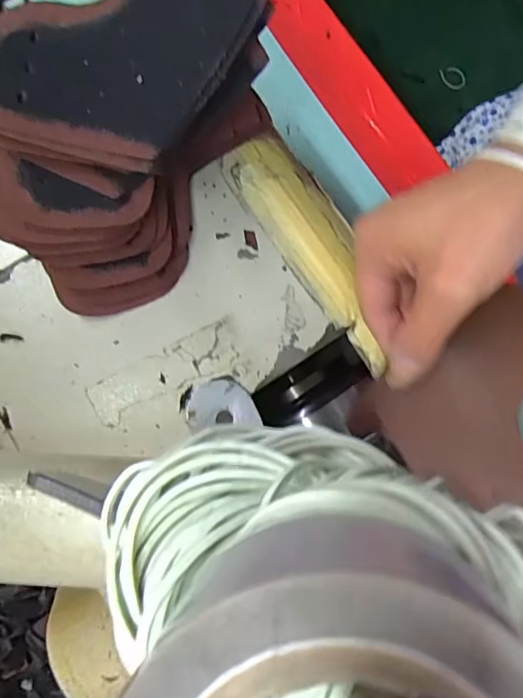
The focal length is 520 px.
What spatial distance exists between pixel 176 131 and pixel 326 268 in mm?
104

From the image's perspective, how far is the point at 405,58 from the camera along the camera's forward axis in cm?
140.9

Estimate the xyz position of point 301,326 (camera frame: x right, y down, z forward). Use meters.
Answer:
(0.022, -0.013, 0.279)

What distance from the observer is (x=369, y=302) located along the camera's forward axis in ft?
0.86

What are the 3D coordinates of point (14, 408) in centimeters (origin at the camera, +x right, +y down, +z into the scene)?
(-12.9, 3.1, 28.1)

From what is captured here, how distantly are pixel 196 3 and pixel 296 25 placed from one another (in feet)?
0.85

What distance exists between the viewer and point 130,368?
28.1 centimetres

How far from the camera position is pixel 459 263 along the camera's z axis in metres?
0.21

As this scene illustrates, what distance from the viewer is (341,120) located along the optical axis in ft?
1.45

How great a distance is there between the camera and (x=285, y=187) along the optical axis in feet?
0.95

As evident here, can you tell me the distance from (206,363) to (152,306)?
0.04 m

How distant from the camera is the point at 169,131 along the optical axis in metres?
0.23

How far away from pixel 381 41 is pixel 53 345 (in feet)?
4.62

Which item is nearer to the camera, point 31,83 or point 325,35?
point 31,83

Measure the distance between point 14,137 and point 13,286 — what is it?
0.282 ft

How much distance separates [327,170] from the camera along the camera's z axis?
17.15 inches

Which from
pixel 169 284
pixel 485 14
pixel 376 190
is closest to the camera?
pixel 169 284

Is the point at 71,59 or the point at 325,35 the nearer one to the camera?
the point at 71,59

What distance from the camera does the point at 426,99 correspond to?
1.22 meters

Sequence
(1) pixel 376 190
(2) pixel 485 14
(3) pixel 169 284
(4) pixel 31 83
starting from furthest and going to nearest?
(2) pixel 485 14, (1) pixel 376 190, (3) pixel 169 284, (4) pixel 31 83

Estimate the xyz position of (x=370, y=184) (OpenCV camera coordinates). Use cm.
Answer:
(9.4, -14.1, 43.2)

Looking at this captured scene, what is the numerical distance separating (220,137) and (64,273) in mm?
107

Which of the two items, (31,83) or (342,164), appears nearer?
(31,83)
